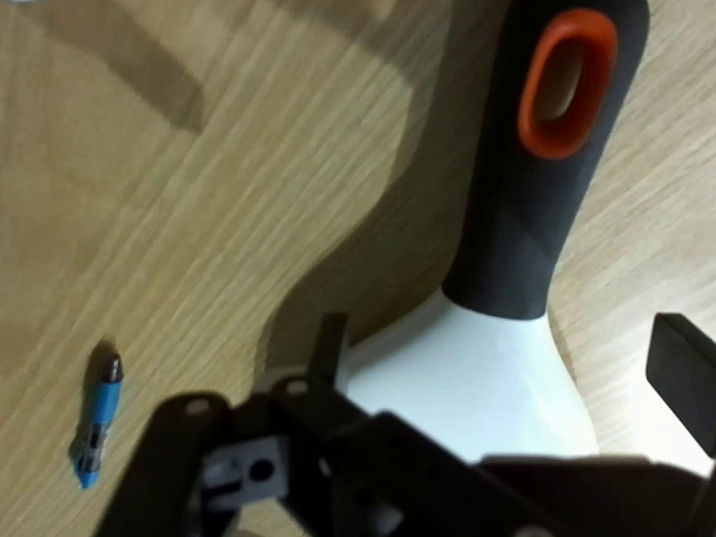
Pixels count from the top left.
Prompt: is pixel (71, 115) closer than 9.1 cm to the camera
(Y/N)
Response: N

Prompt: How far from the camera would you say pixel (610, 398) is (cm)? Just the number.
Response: 24.0

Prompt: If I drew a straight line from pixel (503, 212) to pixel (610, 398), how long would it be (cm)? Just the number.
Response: 12.4

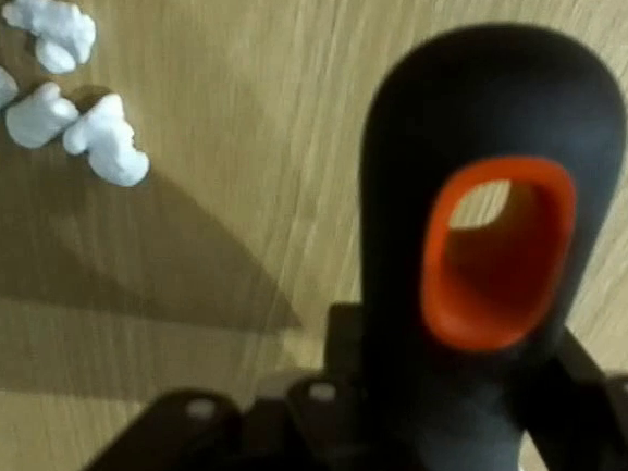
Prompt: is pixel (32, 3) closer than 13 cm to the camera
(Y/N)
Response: N

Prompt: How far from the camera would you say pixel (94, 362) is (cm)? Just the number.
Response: 38.8

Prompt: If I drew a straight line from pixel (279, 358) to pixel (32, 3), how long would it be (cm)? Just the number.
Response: 18.7

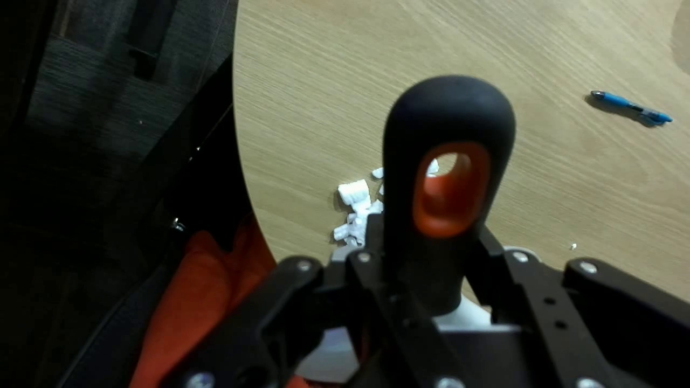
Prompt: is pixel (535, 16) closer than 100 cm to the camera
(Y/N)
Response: Y

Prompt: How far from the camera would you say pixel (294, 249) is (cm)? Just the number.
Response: 46.1

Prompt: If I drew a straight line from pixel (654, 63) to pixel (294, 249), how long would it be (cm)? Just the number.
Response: 50.3

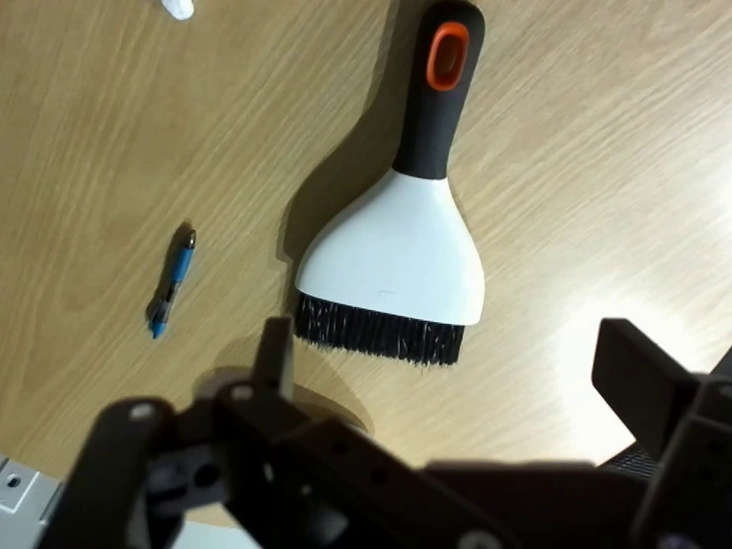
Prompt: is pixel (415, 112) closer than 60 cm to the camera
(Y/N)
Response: Y

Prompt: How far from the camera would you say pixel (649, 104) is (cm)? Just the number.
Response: 35.4

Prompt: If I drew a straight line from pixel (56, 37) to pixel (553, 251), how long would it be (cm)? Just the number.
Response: 37.9

